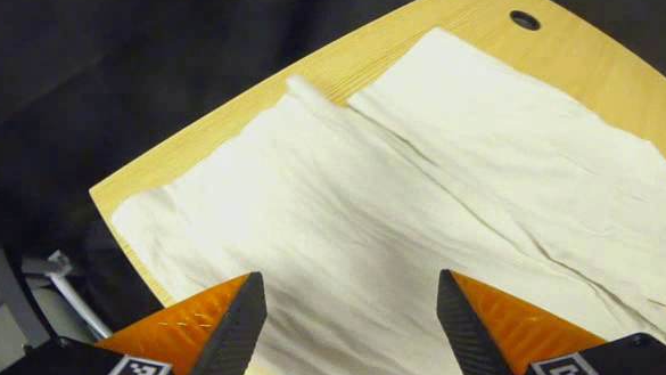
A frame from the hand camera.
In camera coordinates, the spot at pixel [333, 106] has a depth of 375mm.
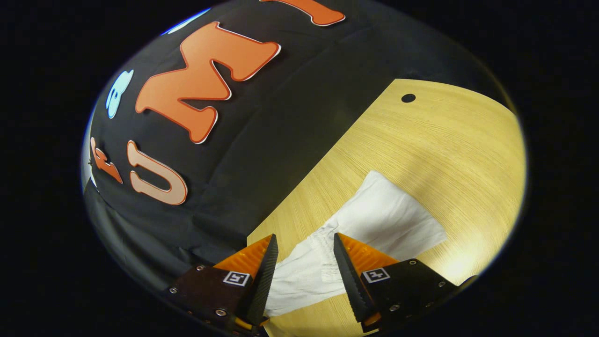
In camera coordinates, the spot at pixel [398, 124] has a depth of 334mm.
